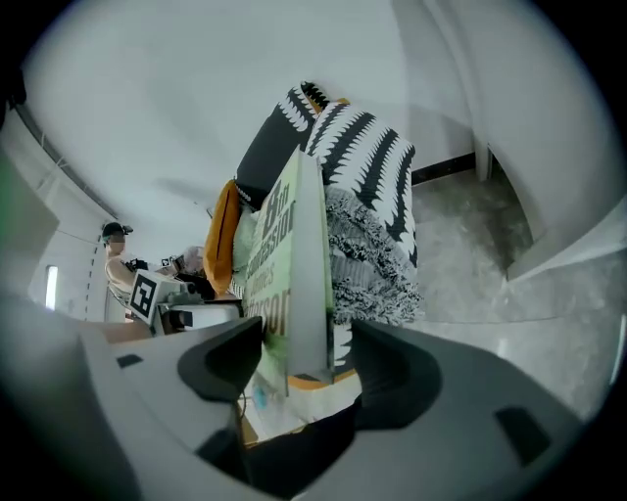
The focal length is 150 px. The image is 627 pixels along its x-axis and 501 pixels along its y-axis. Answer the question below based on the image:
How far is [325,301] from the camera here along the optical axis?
85 millimetres

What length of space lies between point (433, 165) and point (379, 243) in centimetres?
59.2

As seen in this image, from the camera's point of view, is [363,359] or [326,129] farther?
[326,129]

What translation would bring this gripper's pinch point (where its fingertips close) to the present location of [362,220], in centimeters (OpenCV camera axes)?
(7.2, -8.9, 5.7)

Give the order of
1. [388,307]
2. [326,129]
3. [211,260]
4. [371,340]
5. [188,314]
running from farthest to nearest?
[211,260] > [326,129] > [388,307] > [188,314] > [371,340]

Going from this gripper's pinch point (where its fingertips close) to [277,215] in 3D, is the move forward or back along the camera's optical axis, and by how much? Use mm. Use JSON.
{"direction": "forward", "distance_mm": 21}

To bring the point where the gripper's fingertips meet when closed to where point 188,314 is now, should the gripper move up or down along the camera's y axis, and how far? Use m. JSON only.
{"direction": "down", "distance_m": 0.022}

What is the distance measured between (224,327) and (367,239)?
160mm

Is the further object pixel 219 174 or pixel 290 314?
pixel 219 174

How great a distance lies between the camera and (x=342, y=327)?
14.2 cm

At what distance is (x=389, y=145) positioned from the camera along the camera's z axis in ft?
0.773

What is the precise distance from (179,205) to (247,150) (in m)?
1.101

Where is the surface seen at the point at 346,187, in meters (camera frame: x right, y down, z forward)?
(0.048, -0.079, 0.170)

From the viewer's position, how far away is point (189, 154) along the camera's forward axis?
0.563 m

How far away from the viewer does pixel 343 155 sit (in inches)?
7.49

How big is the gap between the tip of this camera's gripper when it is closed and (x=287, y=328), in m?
0.038

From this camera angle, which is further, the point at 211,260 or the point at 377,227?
the point at 211,260

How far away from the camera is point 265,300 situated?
105 mm

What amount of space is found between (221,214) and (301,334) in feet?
2.233

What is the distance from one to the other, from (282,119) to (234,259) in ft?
1.756

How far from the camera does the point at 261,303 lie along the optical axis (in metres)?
0.112

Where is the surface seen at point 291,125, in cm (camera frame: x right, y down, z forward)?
(-4.6, -37.8, 36.1)

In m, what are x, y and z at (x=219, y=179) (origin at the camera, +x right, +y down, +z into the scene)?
(-0.506, -0.422, 0.737)

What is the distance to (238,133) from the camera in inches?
18.17

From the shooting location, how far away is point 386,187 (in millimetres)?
198

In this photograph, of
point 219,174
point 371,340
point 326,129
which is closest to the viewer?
point 371,340

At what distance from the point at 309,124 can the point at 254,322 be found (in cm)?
48.0
